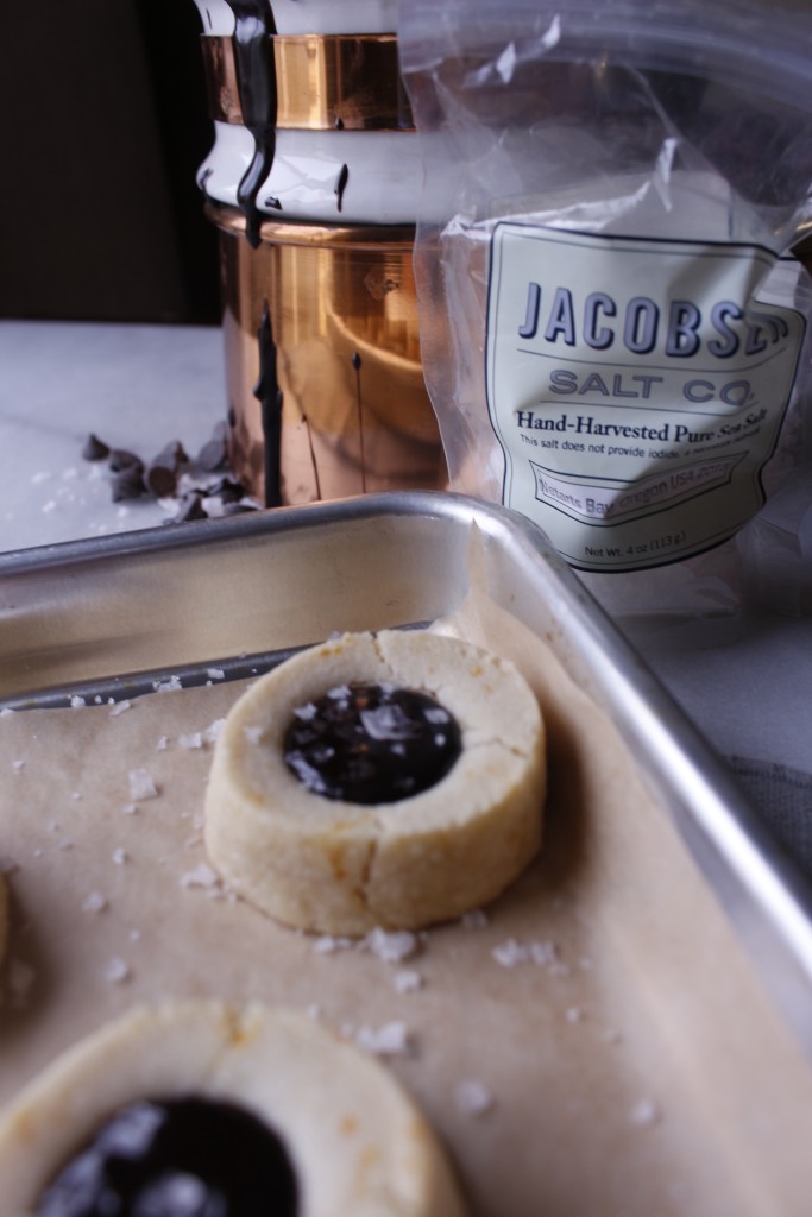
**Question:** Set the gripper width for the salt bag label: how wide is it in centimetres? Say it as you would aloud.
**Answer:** eight centimetres

